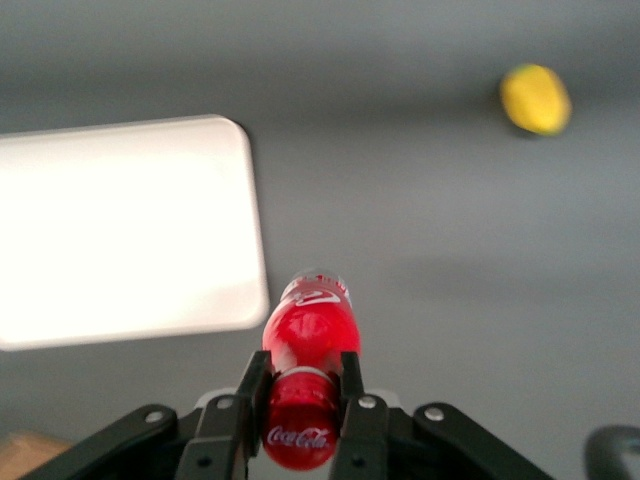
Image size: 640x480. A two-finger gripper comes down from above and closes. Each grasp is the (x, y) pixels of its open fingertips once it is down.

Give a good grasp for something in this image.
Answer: [[531, 63], [532, 138]]

